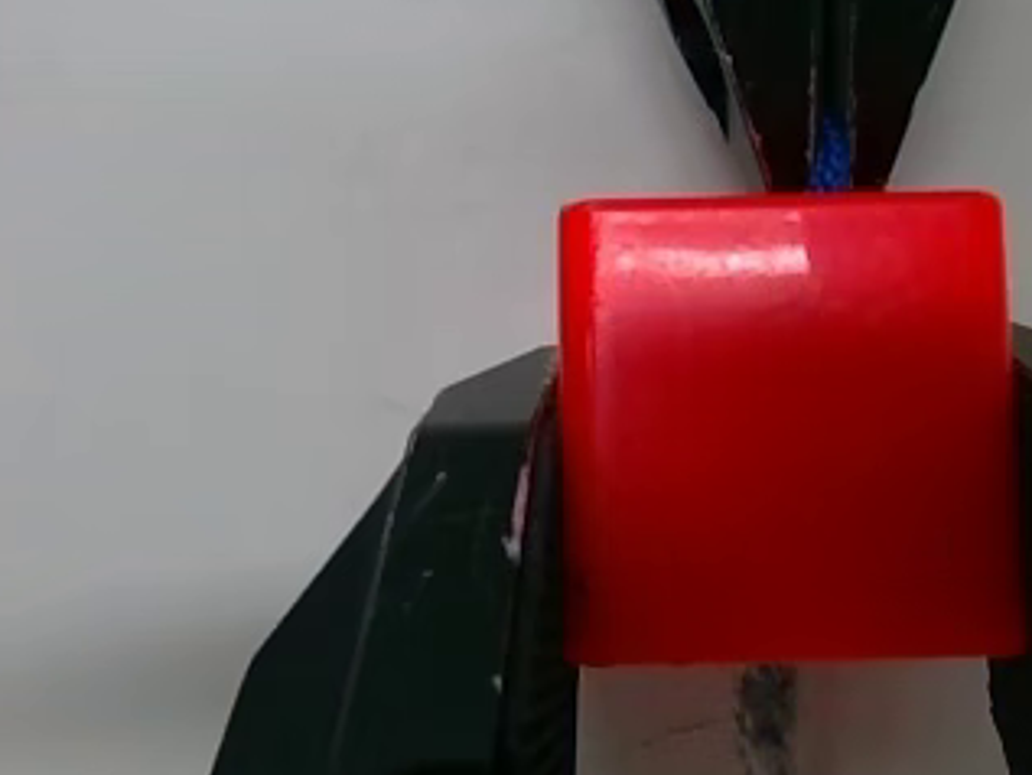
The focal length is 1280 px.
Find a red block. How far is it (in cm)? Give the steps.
Position in the image: (789, 389)
Opposite edges: (780, 195), (794, 657)
Apparent size = √((794 - 780)² + (657 - 195)²) = 462 px
Real size ≈ 2.9 cm
Distance = focal length · real size / apparent size = 1280 · 2.9 / 462 = 8.0 cm
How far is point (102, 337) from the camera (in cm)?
10.7
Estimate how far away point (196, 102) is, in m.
0.112
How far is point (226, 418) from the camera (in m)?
0.105
